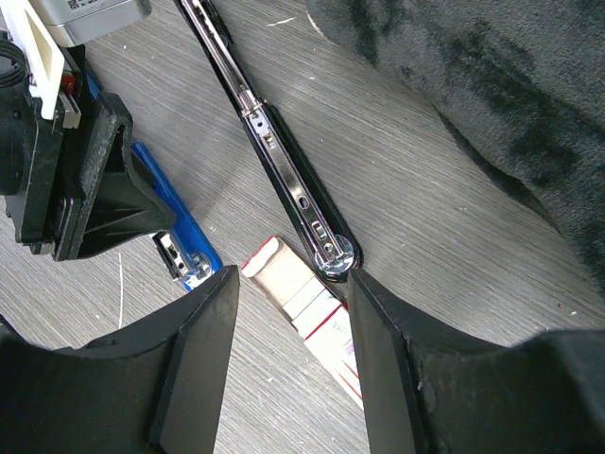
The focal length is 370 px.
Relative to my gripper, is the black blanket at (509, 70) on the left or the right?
right
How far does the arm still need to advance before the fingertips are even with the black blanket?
6.1 centimeters
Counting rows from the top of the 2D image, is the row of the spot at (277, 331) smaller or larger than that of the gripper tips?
larger
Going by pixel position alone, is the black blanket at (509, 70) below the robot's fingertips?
no
